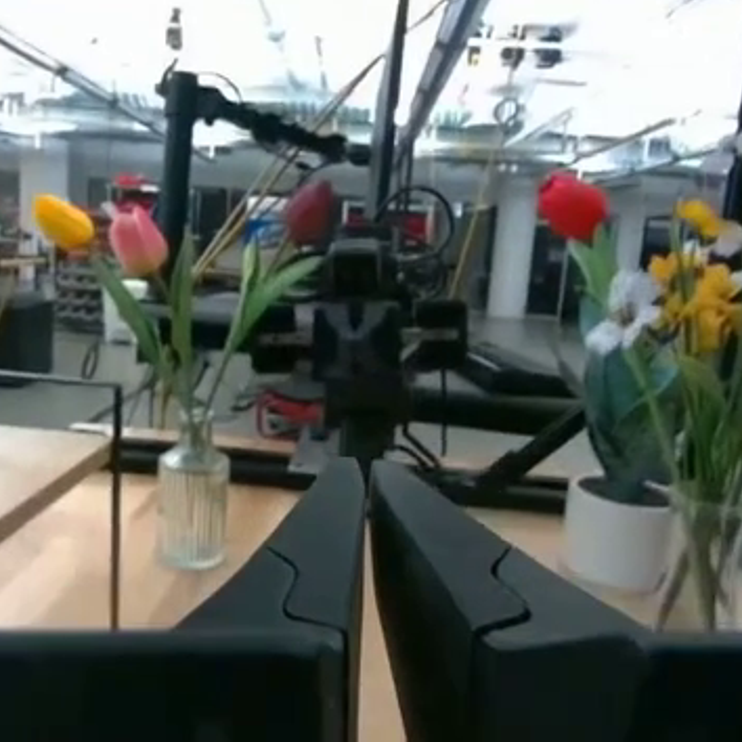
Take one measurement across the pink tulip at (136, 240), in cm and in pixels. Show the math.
Real size: about 6.1 cm
Endpoints: (121, 208), (153, 274)
Apparent size = sqrt((153 - 121)^2 + (274 - 208)^2) = 73 px
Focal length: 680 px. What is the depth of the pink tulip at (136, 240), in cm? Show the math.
Distance from the camera = focal length * real size / apparent size = 680 * 6.1 / 73 = 56.8 cm
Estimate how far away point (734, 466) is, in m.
0.416
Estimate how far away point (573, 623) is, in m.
0.058
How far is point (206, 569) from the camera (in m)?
0.562
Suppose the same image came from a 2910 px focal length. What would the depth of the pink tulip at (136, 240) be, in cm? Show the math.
Distance from the camera = focal length * real size / apparent size = 2910 * 6.1 / 73 = 243.2 cm
